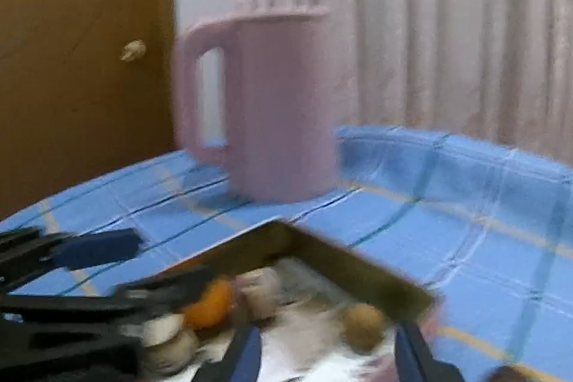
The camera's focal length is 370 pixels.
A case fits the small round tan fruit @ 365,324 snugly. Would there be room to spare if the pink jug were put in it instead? no
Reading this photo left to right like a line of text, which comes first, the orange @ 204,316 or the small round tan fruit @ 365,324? the orange
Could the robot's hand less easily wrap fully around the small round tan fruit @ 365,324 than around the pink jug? no
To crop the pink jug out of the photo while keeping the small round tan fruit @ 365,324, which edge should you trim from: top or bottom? top
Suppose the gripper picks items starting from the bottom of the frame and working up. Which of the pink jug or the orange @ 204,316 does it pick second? the pink jug
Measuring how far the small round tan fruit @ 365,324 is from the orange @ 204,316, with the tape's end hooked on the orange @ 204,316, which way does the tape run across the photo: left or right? right
